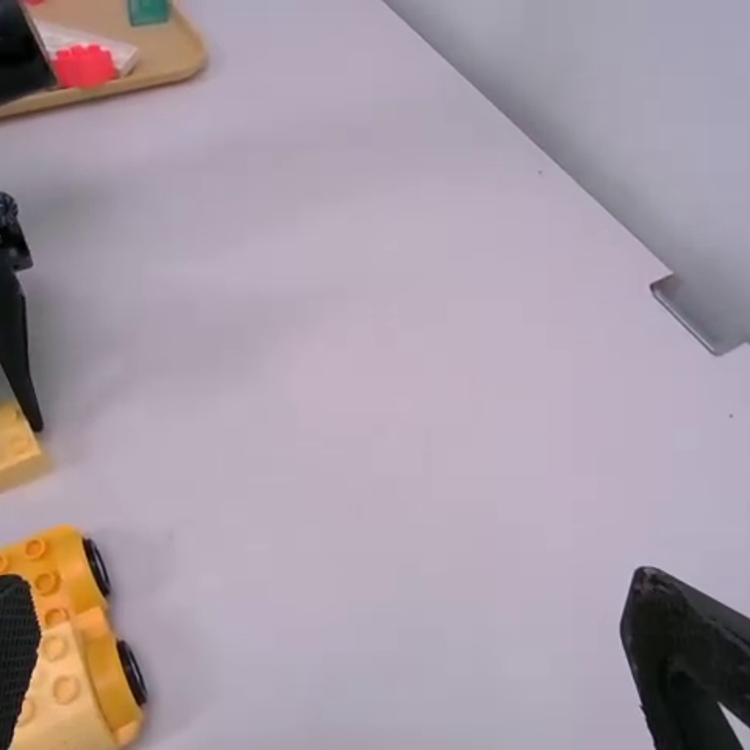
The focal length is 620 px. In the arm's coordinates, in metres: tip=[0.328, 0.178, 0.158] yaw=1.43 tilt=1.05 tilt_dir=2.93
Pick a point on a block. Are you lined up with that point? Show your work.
Block: at (3, 453)
Where the gripper would land if lowered straight down: (279, 725)
Offset right in the picture ≈ -0.135 m
Offset up in the picture ≈ 0.110 m
Picture right, in the arm's axes = (cos(yaw), sin(yaw)) = (cos(1.43), sin(1.43)) = (0.140, 0.990)
Picture up, in the arm's axes = (-sin(yaw), cos(yaw)) = (-0.990, 0.140)
Move = offset right × picture right + offset up × picture up = -0.135 × (0.140, 0.990) + 0.110 × (-0.990, 0.140) = (-0.128, -0.118) m
New position = tip + move = (0.328, 0.178) + (-0.128, -0.118) = (0.200, 0.060) m
Distance to move = √((-0.128)² + (-0.118)²) = 0.174 m
Lined up (within 0.02 m)? 0.174 ≥ 0.02, so no
